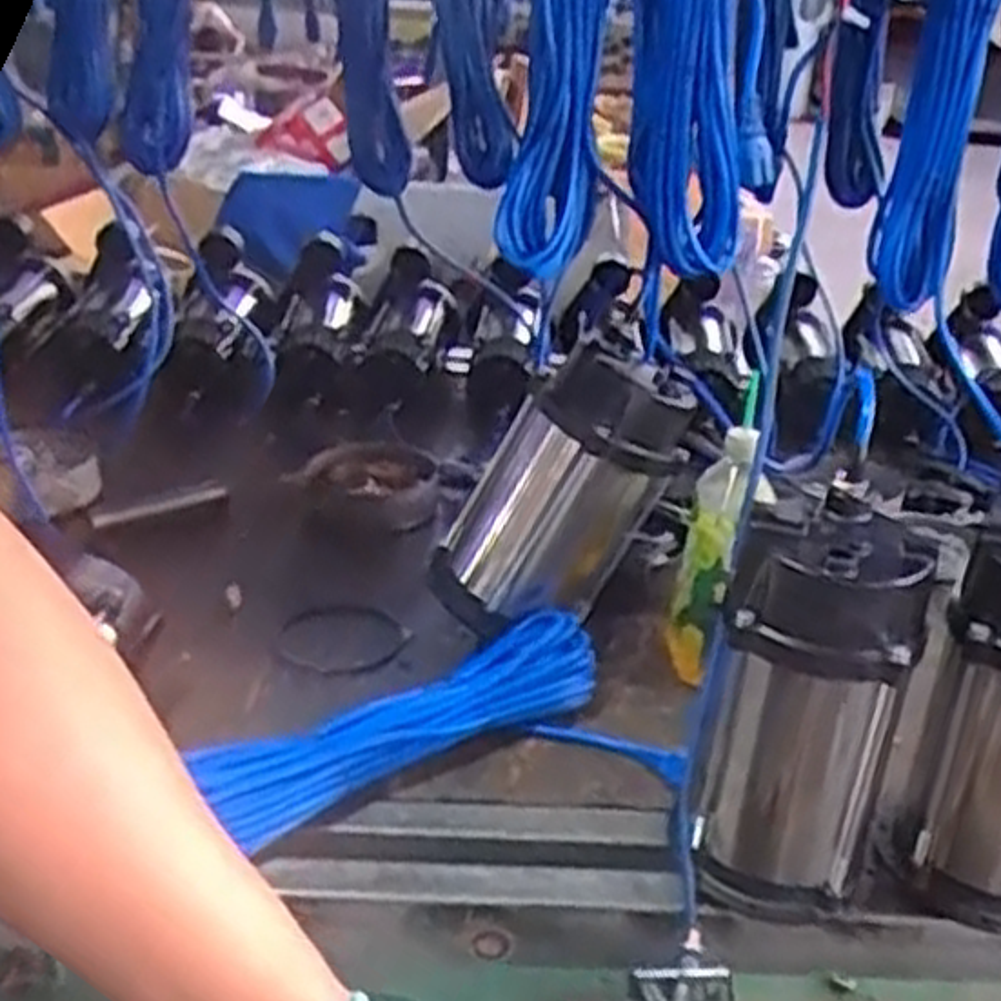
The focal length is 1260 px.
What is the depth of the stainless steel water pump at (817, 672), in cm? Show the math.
Opposite edges: (847, 491), (784, 903)
Physical span ≈ 27.1 cm
Apparent span = √((847 - 784)² + (903 - 491)²) = 417 px
Distance from the camera = focal length × physical span / apparent span = 1260 × 27.1 / 417 = 81.9 cm
